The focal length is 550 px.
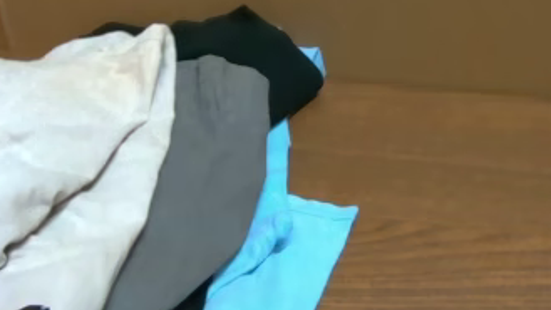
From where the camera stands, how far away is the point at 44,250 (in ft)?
0.931

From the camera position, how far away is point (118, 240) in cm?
30.3

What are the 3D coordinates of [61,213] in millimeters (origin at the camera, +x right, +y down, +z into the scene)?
(-119, 33, 317)

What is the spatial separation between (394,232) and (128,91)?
0.241m

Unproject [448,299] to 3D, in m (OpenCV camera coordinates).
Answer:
(0.107, 0.089, 0.330)

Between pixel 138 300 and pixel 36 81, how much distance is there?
0.825 ft

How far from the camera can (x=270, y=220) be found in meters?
0.367

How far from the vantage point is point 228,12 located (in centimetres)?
60.5

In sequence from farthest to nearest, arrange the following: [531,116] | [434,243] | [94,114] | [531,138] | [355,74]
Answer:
[355,74], [531,116], [531,138], [94,114], [434,243]

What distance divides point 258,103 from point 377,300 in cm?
20.4

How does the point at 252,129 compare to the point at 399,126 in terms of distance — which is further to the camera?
the point at 399,126

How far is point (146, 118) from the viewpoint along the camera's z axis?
1.404 feet

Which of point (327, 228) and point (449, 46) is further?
point (449, 46)

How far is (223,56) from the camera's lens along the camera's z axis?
529mm

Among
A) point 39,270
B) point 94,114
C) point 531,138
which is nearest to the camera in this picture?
point 39,270

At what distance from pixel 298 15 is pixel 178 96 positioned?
0.202 meters

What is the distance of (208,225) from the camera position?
0.344m

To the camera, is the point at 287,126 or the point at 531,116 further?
the point at 531,116

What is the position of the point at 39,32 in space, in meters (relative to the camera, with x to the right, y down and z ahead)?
(-0.276, -0.144, 0.661)

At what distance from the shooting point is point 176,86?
18.46 inches

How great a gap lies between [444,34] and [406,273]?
0.325 m

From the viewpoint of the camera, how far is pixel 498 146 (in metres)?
0.496

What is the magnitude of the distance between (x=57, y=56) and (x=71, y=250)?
1.113 ft
